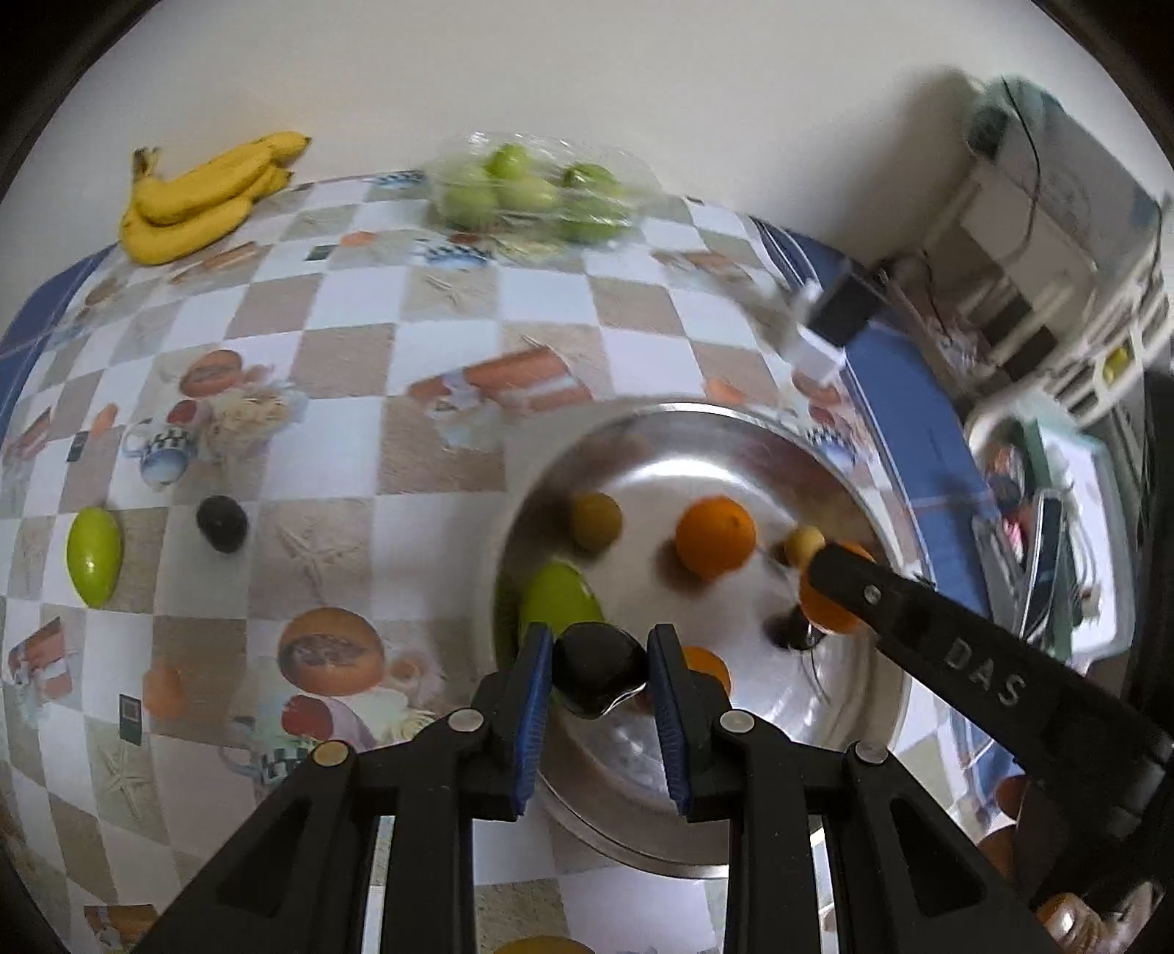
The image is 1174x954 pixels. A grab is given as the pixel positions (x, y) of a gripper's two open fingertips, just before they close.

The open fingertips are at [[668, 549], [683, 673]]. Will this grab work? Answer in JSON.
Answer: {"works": false, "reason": "finger_hits_object"}

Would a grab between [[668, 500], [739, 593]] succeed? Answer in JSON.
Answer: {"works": true}

